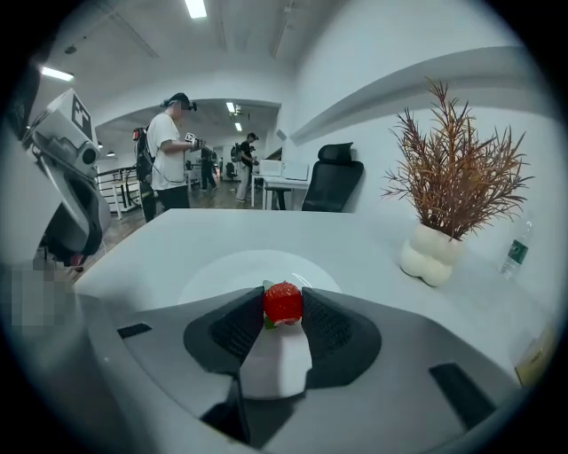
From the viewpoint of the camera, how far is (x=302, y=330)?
0.297ft

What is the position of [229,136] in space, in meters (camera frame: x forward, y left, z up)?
(3.709, 1.760, 2.854)

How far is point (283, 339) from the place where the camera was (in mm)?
83

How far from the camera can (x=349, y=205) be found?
0.992m

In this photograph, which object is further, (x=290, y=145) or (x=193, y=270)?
(x=290, y=145)

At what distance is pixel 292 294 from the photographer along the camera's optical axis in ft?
0.328

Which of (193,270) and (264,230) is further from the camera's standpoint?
(264,230)

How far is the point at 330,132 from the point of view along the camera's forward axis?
1162 mm

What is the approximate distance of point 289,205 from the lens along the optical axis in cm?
242.6

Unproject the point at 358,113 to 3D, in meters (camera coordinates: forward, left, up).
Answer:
(0.766, -0.567, 0.845)

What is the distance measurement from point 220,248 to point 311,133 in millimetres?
1958

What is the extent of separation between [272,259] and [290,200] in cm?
228.4

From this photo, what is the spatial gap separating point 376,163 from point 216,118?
190.88 inches

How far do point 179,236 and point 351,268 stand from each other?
29.9 centimetres

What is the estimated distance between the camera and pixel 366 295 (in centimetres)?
13.1

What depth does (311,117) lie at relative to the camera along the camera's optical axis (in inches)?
48.15

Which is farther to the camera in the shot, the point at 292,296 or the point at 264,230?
the point at 264,230

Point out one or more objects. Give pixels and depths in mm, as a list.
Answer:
- plate (222, 270): 146 mm
- black office chair (334, 176): 993 mm
- small red strawberry (282, 303): 97 mm
